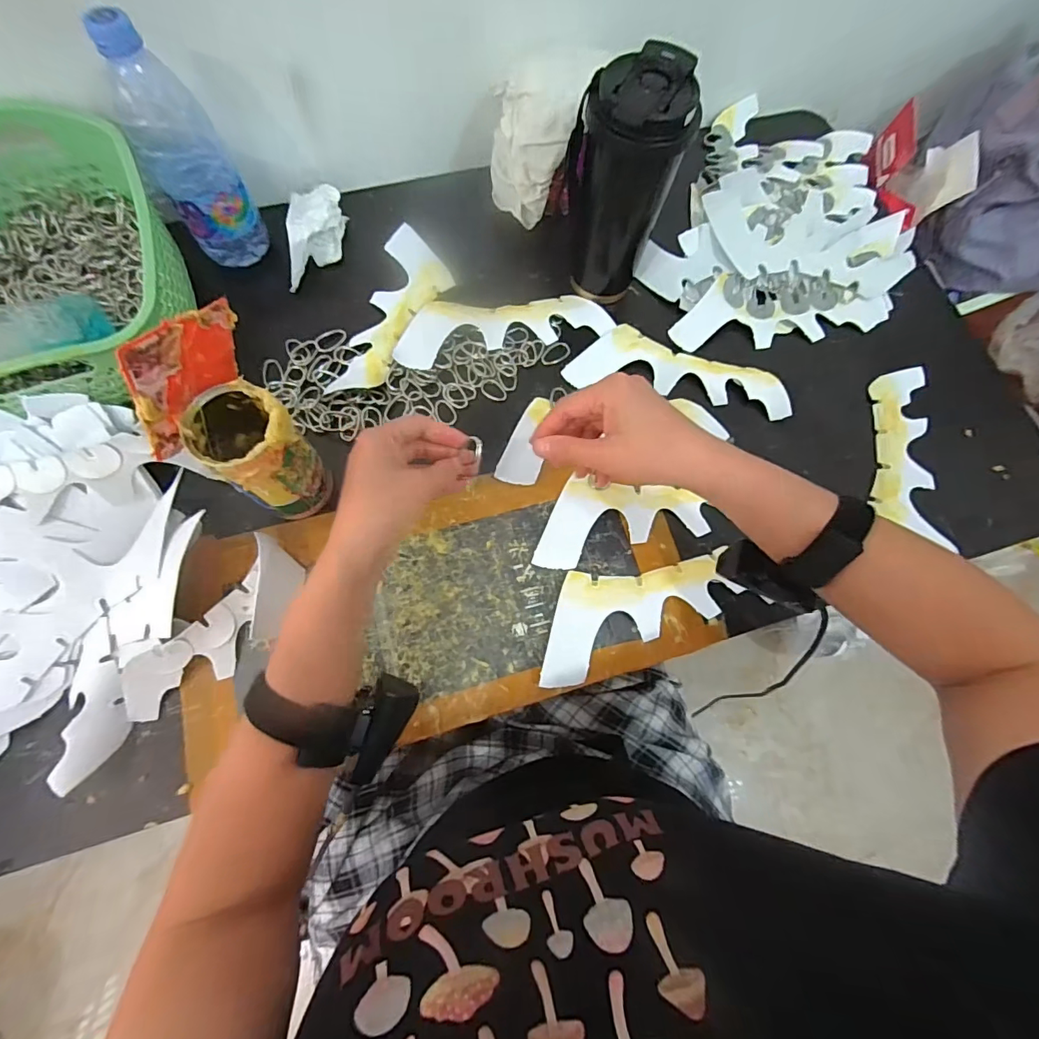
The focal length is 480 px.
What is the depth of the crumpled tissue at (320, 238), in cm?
51.2
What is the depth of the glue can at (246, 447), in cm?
39.2
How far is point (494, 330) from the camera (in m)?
0.493
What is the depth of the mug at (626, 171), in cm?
44.2
